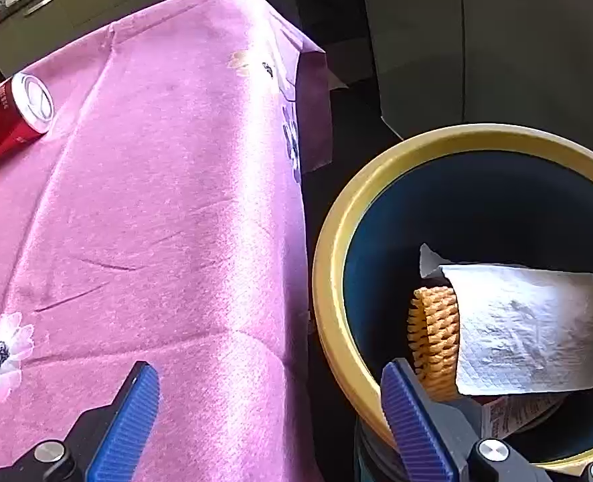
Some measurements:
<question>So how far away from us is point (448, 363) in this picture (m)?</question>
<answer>From where the picture was taken, point (448, 363) is about 0.202 m away.</answer>
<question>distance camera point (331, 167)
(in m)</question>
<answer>Seen from the camera, point (331, 167) lies at a depth of 1.134 m.</answer>
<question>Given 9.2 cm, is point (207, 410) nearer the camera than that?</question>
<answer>no</answer>
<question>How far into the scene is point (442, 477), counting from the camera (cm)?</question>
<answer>In camera coordinates, point (442, 477) has a depth of 6.8 cm.</answer>
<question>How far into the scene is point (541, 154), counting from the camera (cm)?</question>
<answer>The camera is separated from point (541, 154) by 24.3 cm.</answer>
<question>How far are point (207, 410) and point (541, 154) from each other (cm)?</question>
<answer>As the crow flies, point (207, 410) to point (541, 154) is 25.6 cm.</answer>
